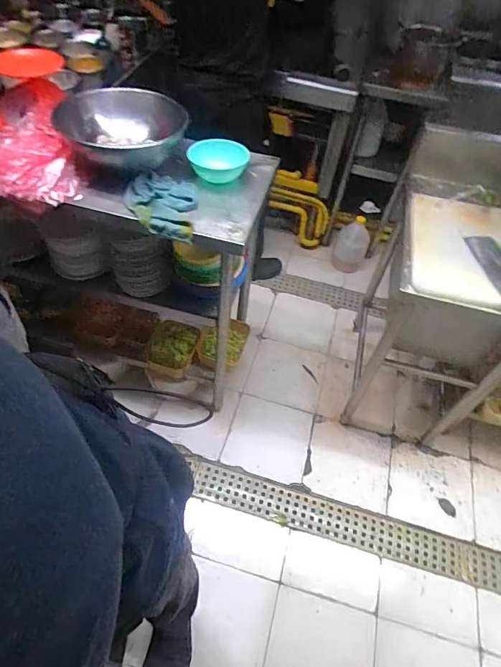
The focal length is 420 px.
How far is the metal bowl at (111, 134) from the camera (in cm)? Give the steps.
Edges: (51, 115), (187, 128)
True size ≈ 35.2 cm
Apparent size = √((187 − 51)² + (128 − 115)²) = 137 px
Depth = focal length × true size / apparent size = 420 × 35.2 / 137 = 107.9 cm
